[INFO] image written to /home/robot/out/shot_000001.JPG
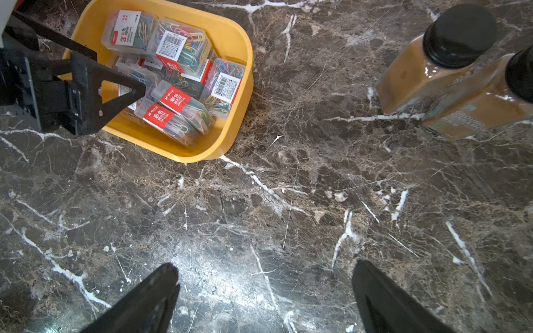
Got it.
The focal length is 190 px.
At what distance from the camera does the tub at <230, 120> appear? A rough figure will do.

Around 202 mm

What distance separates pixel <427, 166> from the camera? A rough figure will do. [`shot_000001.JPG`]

Around 232 mm

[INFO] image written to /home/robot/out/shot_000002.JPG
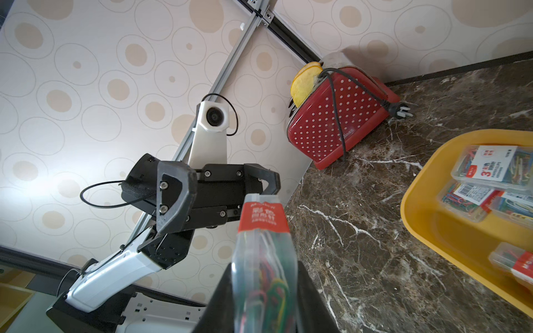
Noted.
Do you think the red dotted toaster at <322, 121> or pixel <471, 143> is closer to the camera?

Pixel <471, 143>

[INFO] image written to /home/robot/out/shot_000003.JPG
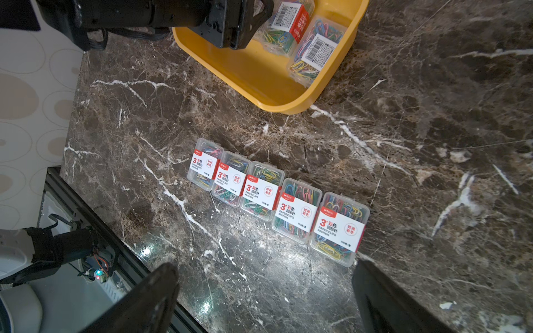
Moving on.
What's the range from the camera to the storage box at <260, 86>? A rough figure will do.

Around 281 mm

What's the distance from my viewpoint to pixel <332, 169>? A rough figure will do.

Around 243 mm

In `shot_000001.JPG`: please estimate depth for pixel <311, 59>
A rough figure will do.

Around 265 mm

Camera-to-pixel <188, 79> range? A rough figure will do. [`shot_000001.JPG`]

Around 257 mm

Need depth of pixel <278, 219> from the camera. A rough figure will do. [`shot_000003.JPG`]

Around 246 mm

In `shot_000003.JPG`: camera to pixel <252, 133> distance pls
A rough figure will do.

Around 291 mm

